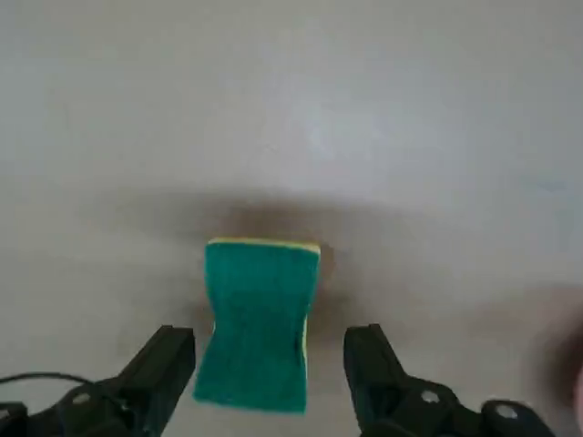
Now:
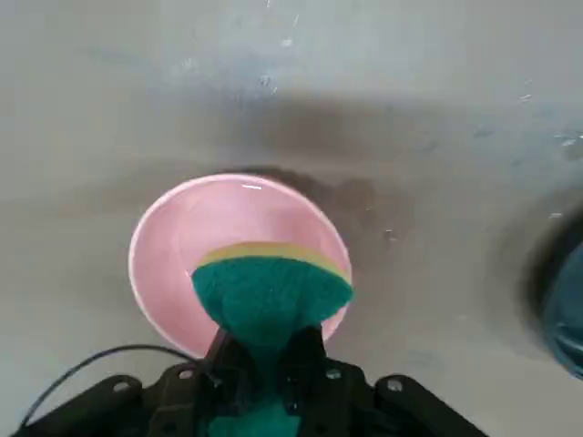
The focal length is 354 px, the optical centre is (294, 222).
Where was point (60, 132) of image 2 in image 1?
[460, 248]
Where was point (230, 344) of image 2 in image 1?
on the gripper
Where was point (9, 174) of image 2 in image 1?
[387, 287]
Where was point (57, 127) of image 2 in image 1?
[459, 243]
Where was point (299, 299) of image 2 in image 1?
moved
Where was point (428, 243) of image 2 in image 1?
out of view
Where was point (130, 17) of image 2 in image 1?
[570, 149]
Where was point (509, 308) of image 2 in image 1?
out of view
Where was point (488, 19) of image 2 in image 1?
out of view
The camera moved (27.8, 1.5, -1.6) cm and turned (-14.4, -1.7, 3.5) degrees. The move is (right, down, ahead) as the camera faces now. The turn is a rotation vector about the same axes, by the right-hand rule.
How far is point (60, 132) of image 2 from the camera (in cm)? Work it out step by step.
Match in image 1: (460, 248)
Lens distortion: small
With the camera's turn undone = (460, 248) rotated by (14.4, 1.7, -3.5) degrees = (475, 147)
Parallax in x = 475 − 60 = 415 px
Pixels from centre = 475 − 294 = 181 px
Depth = (focal length × move right − pixels from centre × move ahead) / parallax = (354 × 27.8 − 181 × (-1.6)) / 415 = (9841.2 − (-289.6)) / 415 = 10130.8 / 415 = 24.4 cm
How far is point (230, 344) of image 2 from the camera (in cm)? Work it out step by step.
Match in image 1: it moves with the camera, so can't triangulate
Depth by eye ≈ 12.2 cm
